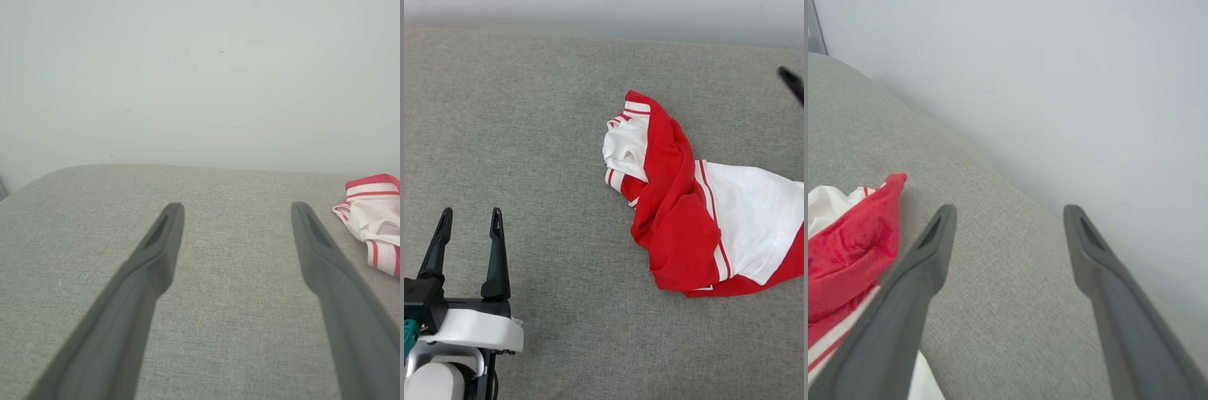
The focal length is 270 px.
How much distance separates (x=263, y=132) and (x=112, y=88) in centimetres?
32.1

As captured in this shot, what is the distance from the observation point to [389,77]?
43.8cm

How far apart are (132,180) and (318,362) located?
334 mm

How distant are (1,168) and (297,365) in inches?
33.52

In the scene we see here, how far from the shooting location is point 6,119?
687 millimetres

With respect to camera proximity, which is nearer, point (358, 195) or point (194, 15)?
point (358, 195)

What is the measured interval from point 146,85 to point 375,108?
0.458 meters

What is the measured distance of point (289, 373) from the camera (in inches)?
6.71

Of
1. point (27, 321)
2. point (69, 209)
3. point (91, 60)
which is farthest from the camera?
point (91, 60)

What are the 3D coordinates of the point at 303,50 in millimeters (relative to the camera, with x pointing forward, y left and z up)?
(456, -182, 271)

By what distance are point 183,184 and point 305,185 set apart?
0.174 m

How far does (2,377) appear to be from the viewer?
0.197 meters

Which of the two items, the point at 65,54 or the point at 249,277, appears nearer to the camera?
the point at 249,277

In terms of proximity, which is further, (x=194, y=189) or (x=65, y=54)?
(x=65, y=54)

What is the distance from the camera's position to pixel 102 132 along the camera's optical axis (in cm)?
64.5

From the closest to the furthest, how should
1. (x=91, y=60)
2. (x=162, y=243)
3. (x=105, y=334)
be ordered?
1. (x=105, y=334)
2. (x=162, y=243)
3. (x=91, y=60)

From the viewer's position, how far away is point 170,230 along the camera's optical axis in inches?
3.60

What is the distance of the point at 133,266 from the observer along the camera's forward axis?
79 millimetres

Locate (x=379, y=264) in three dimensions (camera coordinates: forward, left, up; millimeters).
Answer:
(215, -155, -57)

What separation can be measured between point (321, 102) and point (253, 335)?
0.459 meters

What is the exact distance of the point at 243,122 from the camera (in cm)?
55.1

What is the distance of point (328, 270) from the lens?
7.0cm

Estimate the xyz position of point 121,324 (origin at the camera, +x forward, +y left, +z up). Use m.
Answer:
(0.067, 0.018, -0.029)
